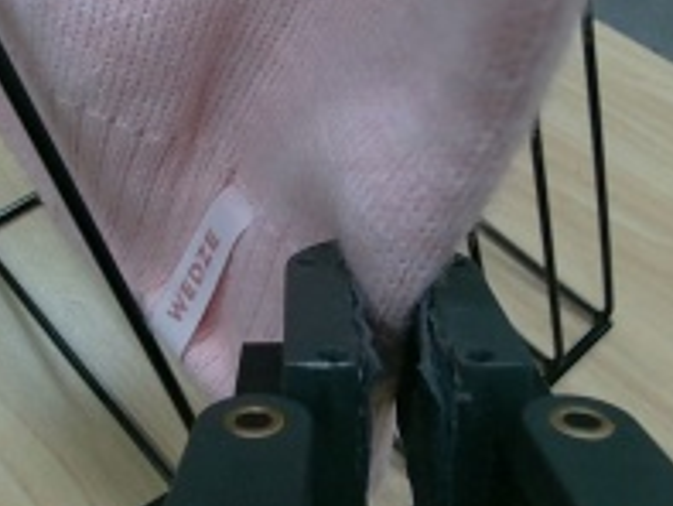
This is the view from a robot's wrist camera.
The surface at (442, 111) is at a depth of 9.1 cm.
The surface at (152, 100) lies at a distance from the surface at (442, 497) of about 9.8 cm.
Given the surface at (633, 234) and the surface at (438, 473), the farther one from the lens is the surface at (633, 234).
In this photo, of the surface at (561, 483) and the surface at (152, 100), the one closer to the camera is the surface at (561, 483).
